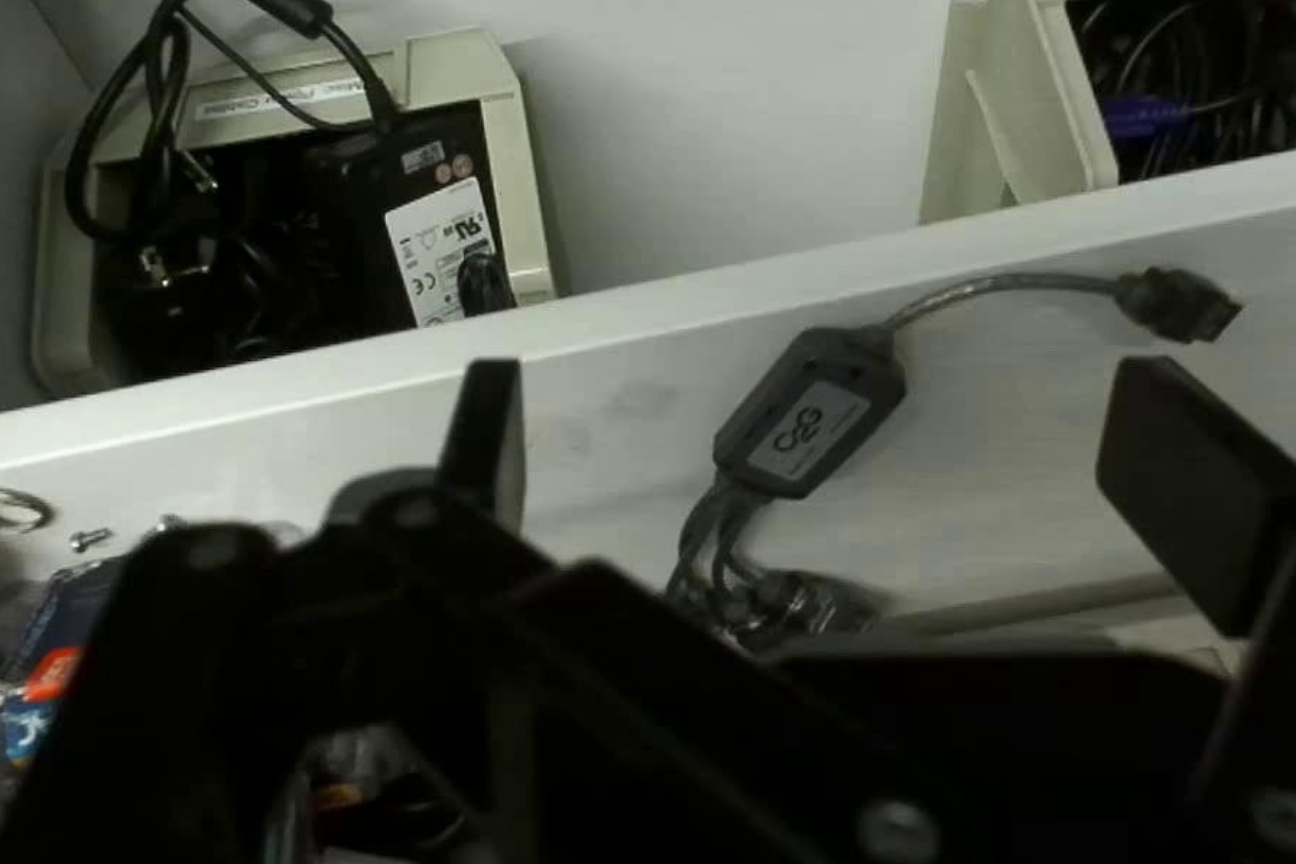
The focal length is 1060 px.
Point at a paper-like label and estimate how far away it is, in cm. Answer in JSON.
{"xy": [439, 227], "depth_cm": 49.3}
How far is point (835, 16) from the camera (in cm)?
57.9
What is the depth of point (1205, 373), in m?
0.321
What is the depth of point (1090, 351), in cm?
30.8
